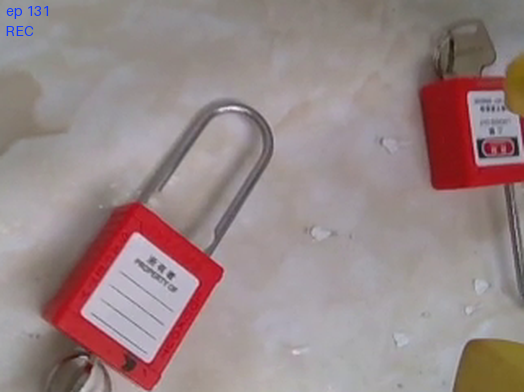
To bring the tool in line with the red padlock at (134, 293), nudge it left.
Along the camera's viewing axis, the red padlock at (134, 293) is 0.196 m out.
